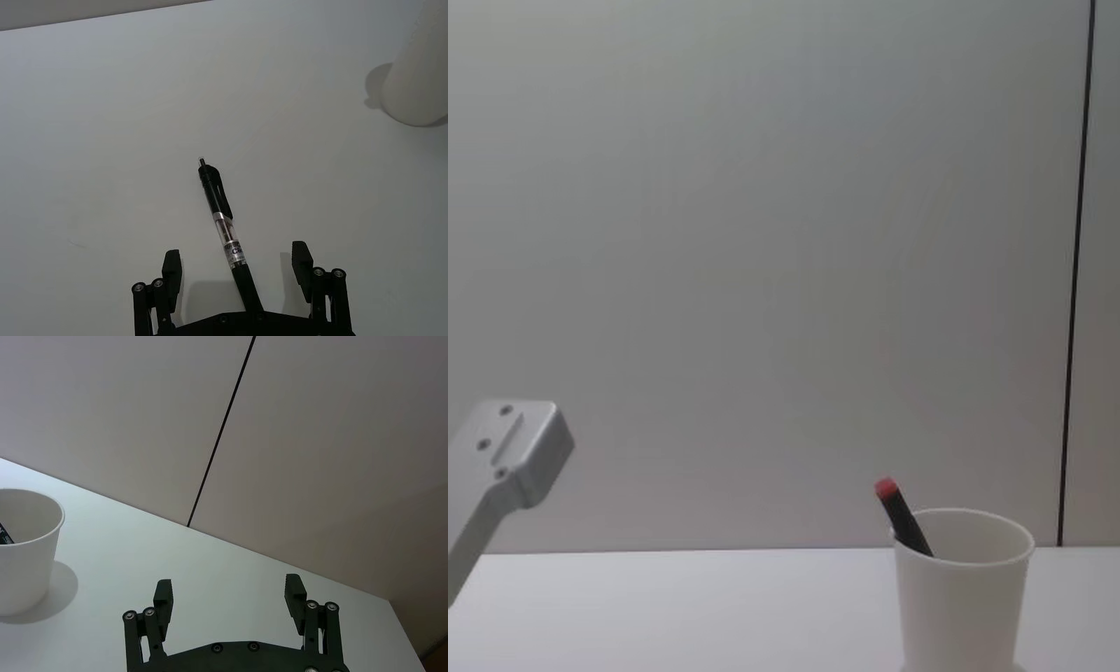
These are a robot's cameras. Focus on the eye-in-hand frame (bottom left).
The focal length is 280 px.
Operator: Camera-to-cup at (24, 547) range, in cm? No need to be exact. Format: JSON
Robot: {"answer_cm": 24}
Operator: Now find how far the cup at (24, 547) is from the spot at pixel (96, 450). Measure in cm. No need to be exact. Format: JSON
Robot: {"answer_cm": 28}
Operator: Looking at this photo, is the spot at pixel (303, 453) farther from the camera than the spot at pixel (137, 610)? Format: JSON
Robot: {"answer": true}
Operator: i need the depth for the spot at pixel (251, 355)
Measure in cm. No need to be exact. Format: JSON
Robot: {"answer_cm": 38}
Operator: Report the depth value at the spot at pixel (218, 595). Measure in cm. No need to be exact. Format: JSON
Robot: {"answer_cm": 42}
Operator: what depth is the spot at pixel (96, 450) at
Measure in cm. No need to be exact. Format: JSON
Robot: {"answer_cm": 48}
